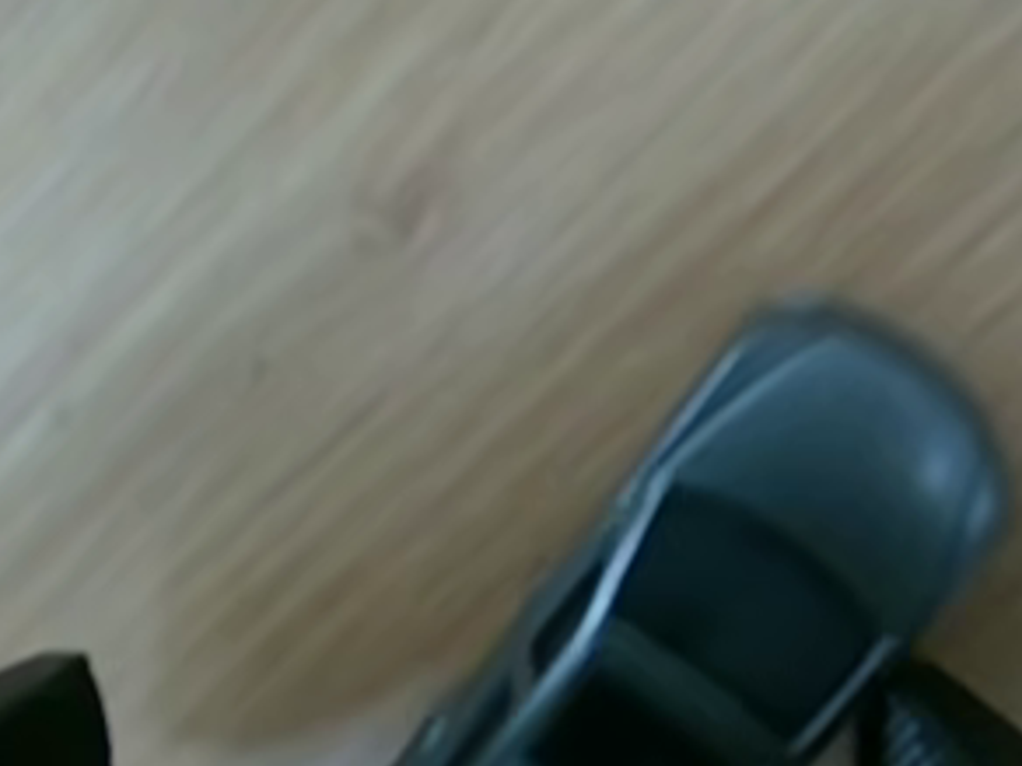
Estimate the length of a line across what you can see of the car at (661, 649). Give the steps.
Real size ≈ 2.6 cm
Opposite edges: (558, 566), (803, 764)
Size in the image = √((803 - 558)² + (764 - 566)²) = 315 px
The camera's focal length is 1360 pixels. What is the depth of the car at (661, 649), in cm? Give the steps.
Depth = focal length × real size / size in the image = 1360 × 2.6 / 315 = 11.2 cm
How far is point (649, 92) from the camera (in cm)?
11.8
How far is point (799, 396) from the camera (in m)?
0.110
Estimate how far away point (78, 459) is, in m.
0.131
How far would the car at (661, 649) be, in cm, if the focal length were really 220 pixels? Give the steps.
Depth = focal length × real size / size in the image = 220 × 2.6 / 315 = 1.8 cm
